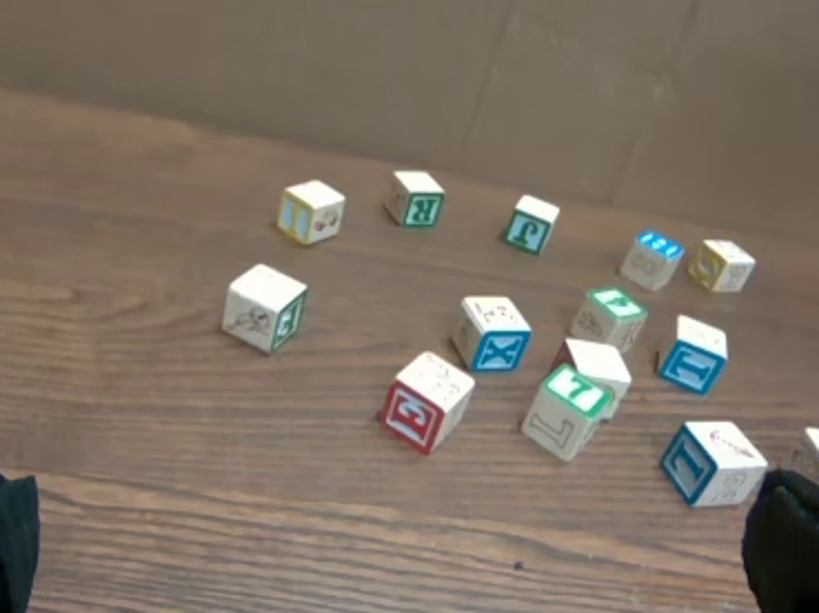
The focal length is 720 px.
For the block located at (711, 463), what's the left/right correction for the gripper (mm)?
right by 163
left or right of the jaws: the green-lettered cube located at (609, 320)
right
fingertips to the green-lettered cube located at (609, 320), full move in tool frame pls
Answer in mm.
right by 146 / down by 153 / forward by 301
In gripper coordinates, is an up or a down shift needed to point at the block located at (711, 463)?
down
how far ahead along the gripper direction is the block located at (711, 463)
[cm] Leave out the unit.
19.0
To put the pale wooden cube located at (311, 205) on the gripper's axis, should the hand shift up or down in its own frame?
down
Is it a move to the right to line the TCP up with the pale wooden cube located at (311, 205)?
No.
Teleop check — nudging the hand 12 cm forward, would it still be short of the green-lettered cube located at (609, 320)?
Yes.
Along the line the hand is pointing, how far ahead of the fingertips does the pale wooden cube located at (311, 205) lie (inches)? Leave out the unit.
13.9
